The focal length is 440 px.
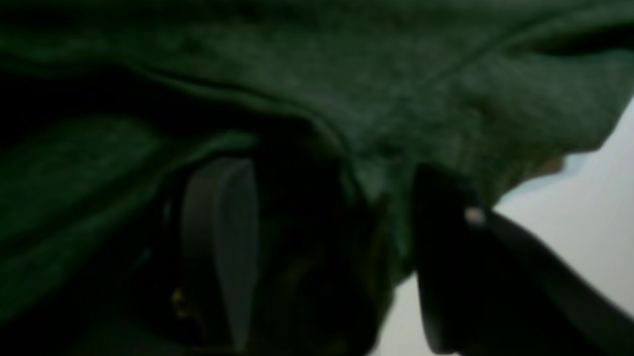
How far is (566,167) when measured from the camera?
0.554 ft

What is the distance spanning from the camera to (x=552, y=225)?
6.46 inches

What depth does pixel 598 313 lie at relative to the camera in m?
0.06

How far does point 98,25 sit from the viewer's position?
12.5 centimetres

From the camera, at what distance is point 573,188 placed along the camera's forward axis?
169 millimetres

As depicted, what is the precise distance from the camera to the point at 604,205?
171mm

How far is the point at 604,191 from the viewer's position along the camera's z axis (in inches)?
6.78

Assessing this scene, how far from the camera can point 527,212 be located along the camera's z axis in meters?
0.16
